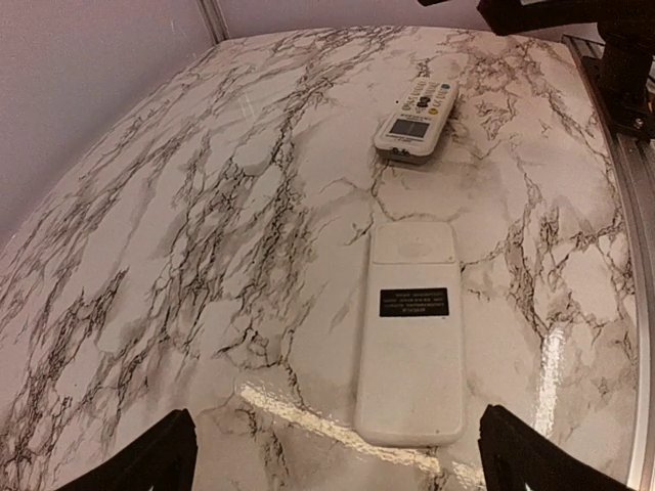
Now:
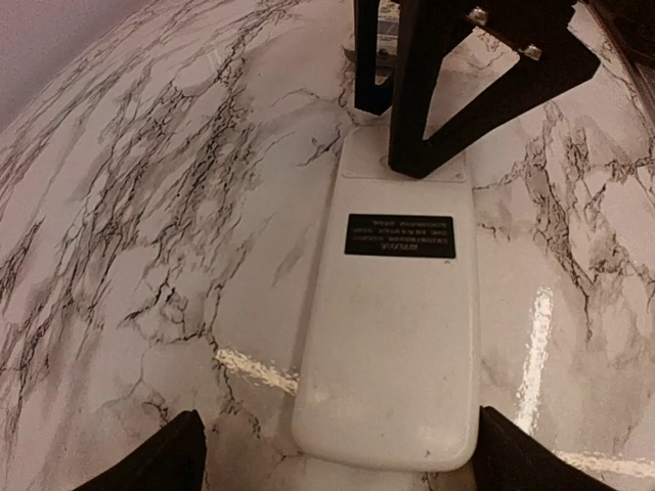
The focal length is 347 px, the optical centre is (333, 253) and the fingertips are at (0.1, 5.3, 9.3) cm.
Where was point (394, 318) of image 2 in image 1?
[409, 353]
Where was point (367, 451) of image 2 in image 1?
[401, 431]
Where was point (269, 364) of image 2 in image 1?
[330, 382]
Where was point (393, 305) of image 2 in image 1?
[411, 346]
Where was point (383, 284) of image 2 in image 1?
[404, 334]
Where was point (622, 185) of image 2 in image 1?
[583, 253]
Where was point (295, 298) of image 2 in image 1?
[345, 340]
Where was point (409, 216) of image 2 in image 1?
[419, 289]
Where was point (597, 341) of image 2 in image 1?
[548, 368]
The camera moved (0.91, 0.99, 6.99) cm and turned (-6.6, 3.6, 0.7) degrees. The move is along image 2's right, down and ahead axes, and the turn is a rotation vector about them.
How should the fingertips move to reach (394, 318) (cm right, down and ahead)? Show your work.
Match in image 1: (409, 353)
Lens distortion: too large to triangulate
Depth ≈ 10.0 cm
Right of the camera = (x − centre x) × depth ÷ focal length = (394 − 333) × 10.0 ÷ 347 = 1.8 cm
Down from the camera = (y − centre y) × depth ÷ focal length = (318 − 253) × 10.0 ÷ 347 = 1.9 cm
Offset = (right, down, depth) − fingertips = (1.8, 1.9, 10.0) − (0.1, 5.3, 9.3) = (1.7, -3.4, 0.7) cm
Would closing now pinch that exact spot? no
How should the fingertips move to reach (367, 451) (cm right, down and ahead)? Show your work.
Match in image 1: (401, 431)
Lens distortion: large, but it mostly cancels out here
With the camera's turn undone = (401, 431) rotated by (6.6, -3.6, -0.7) degrees = (378, 381)
Disparity in y = 381 − 451 = -70 px
Pixels from centre = 381 − 253 = 128 px
Depth = (focal length × move down − pixels from centre × move ahead) ÷ disparity = (347 × 0.99 − 128 × 6.99) ÷ (-70) = (343.53 − 894.72) ÷ (-70) = -551.19 ÷ (-70) = 7.9 cm
Right of the camera ≈ 0.9 cm
Down from the camera ≈ 5.1 cm
Offset = (right, down, depth) − fingertips = (0.9, 5.1, 7.9) − (0.1, 5.3, 9.3) = (0.8, -0.2, -1.4) cm
Would closing now pinch that exact spot? yes
